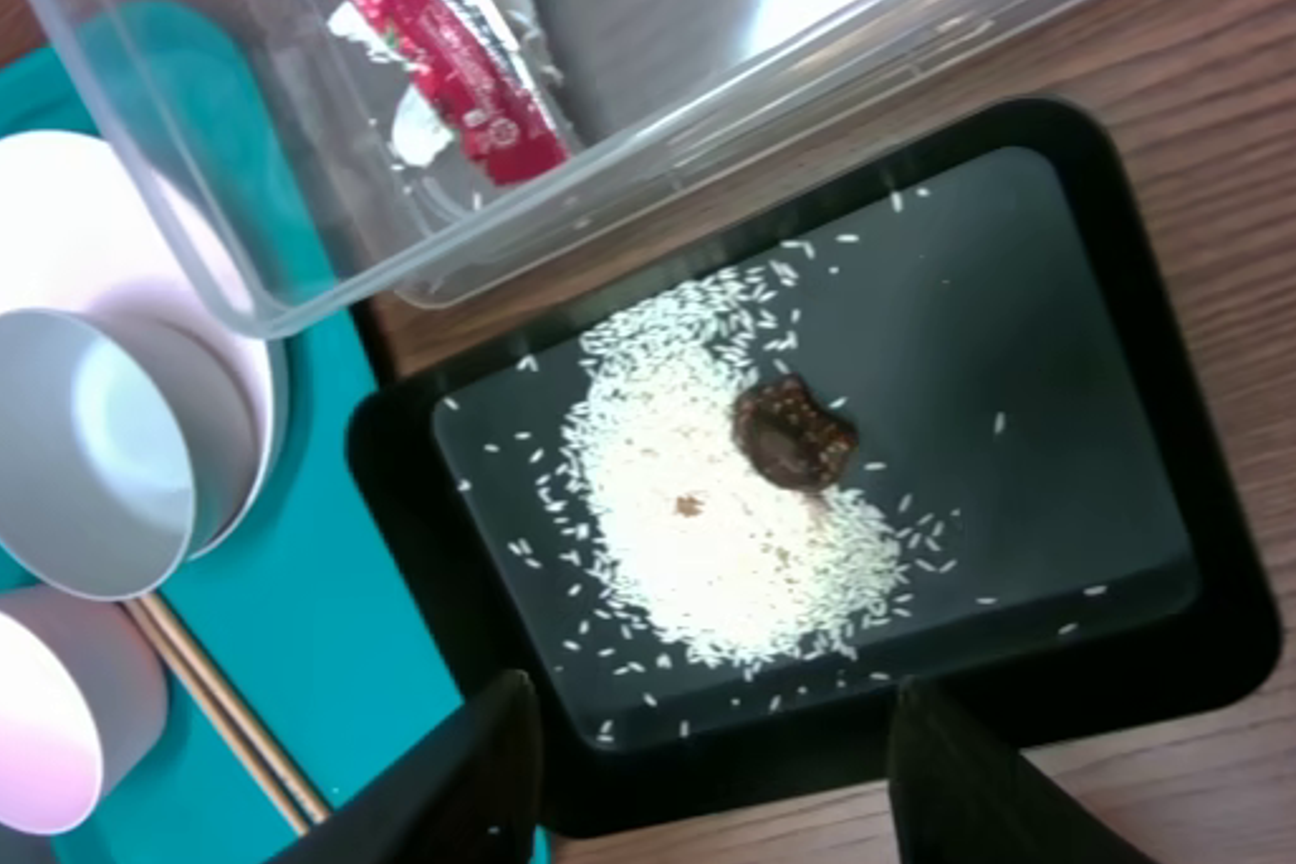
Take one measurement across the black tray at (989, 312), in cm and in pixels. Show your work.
Physical span: about 18.8 cm
Edges: (710, 241), (883, 740)
Span in pixels = sqrt((883 - 710)^2 + (740 - 241)^2) = 528 px
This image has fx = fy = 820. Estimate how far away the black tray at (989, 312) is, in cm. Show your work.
Distance = focal length * physical span / span in pixels = 820 * 18.8 / 528 = 29.2 cm
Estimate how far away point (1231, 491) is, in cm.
22.6
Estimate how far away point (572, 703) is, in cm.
34.7
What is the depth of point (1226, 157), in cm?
24.0
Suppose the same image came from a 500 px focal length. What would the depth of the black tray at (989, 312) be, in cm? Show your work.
Distance = focal length * physical span / span in pixels = 500 * 18.8 / 528 = 17.8 cm
